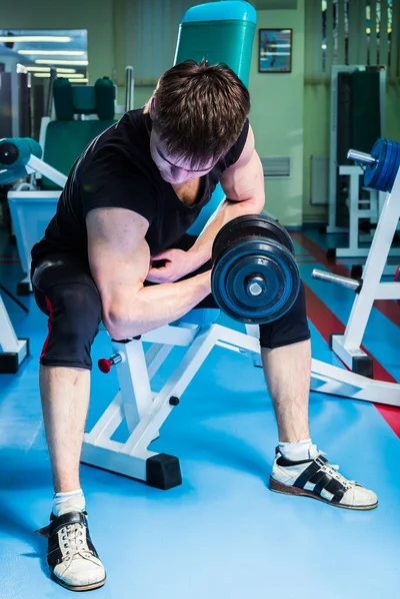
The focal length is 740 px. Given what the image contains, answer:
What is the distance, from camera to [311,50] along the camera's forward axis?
7.90m

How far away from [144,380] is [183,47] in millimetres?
1106

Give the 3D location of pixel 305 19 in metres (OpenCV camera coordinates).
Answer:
(1.12, -2.98, 7.86)

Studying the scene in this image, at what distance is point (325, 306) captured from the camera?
4.24 metres

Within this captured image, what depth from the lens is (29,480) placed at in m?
2.01

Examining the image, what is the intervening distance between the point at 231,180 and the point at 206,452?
0.82 meters

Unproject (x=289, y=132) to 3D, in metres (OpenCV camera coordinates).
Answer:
(0.94, -1.77, 7.81)

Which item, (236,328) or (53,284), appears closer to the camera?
(53,284)

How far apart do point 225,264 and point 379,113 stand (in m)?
6.20

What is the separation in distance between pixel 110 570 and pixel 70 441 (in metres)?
0.28

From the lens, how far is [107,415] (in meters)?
2.14

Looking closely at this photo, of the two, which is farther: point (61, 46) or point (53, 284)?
point (61, 46)

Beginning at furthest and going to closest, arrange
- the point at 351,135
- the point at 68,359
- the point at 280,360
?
the point at 351,135 → the point at 280,360 → the point at 68,359

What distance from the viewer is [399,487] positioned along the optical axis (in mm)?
1940

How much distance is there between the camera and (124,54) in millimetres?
8047

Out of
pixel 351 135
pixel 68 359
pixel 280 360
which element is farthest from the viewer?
pixel 351 135

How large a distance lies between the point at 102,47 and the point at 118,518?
7.09m

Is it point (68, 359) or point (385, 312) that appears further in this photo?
point (385, 312)

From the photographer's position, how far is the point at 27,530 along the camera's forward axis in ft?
5.68

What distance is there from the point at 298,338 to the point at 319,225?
653 centimetres

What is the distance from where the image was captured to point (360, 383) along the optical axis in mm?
2633

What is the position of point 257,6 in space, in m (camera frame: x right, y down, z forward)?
(0.59, -3.02, 7.61)

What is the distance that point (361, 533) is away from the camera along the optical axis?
67.3 inches
